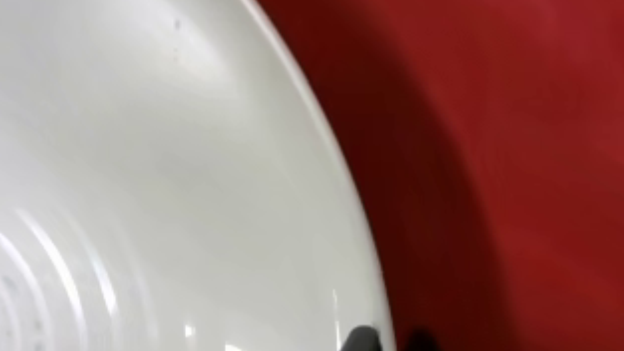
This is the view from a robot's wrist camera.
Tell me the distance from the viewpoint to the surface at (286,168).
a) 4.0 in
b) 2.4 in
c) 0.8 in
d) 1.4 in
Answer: a
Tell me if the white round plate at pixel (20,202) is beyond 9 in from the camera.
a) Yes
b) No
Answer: b
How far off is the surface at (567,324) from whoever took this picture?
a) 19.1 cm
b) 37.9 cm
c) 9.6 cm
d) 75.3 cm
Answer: c
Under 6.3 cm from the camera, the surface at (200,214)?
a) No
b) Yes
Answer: a
